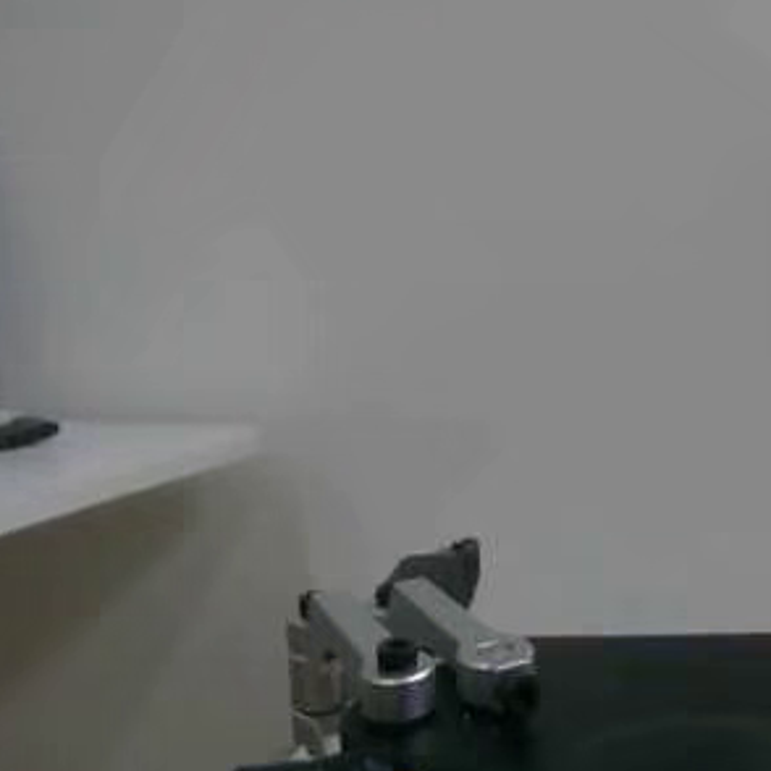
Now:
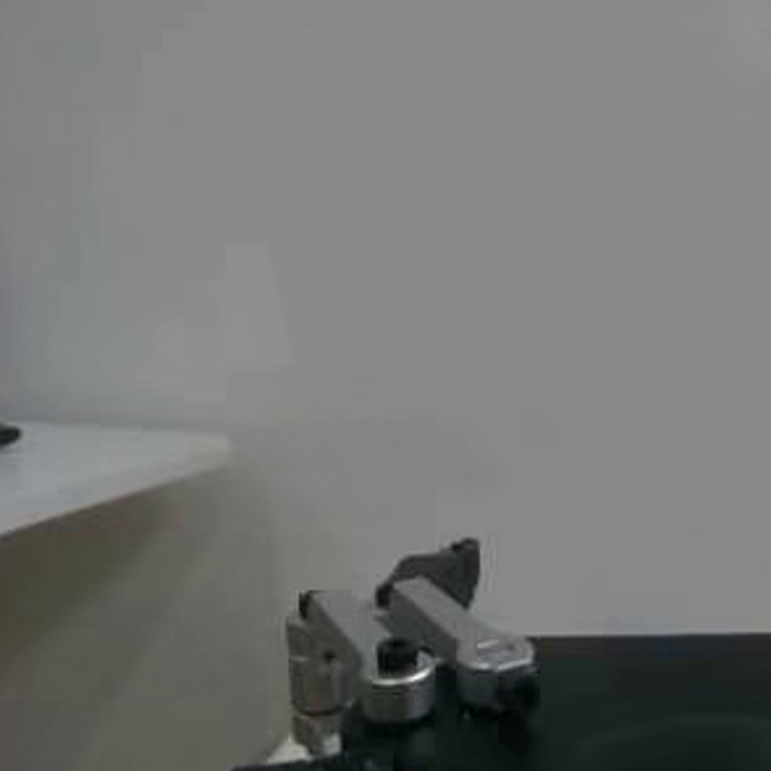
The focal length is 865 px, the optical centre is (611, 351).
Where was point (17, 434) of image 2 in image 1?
[55, 427]
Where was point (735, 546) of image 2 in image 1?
[756, 520]
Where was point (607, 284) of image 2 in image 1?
[622, 267]
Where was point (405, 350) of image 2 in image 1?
[426, 337]
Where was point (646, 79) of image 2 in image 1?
[655, 65]
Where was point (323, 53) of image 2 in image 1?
[338, 50]
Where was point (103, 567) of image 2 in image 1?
[137, 560]
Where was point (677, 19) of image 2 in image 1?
[684, 4]
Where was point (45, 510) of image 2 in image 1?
[90, 496]
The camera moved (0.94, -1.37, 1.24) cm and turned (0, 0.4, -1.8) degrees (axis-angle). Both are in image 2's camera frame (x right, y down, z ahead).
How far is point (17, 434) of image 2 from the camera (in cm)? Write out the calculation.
Match in image 1: (55, 427)
Lens distortion: too large to triangulate
Estimated depth ~ 54.1 cm
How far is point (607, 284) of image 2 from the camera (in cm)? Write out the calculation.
Match in image 1: (622, 267)
Lens distortion: small
Without the rotation = (622, 267) rotated by (0, -0.4, 1.8) degrees = (619, 267)
Disparity in y = 267 - 284 = -17 px
Pixels from centre = 267 - 351 = -84 px
Depth = (focal length * move down - pixels from centre * move ahead) / disparity = (865 * (-1.37) - (-84) * 1.24) / (-17) = (-1185.05 - (-104.16)) / (-17) = -1080.89 / (-17) = 63.6 cm
